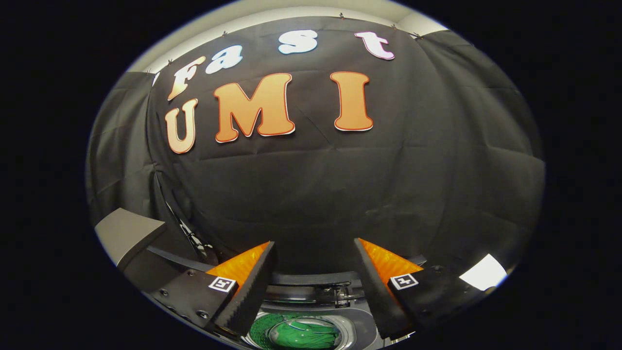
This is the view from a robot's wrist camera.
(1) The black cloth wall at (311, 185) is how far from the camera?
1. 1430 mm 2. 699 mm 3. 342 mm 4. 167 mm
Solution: 2
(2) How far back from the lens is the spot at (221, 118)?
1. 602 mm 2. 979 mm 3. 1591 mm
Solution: 1
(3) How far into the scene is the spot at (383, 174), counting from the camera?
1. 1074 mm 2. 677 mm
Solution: 2
